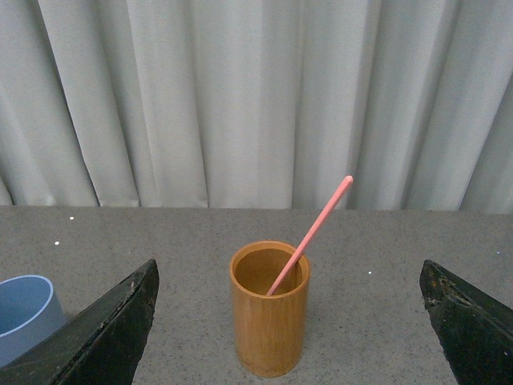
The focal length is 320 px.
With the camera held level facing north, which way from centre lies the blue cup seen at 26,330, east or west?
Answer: west
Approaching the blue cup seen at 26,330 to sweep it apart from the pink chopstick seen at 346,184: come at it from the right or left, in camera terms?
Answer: right
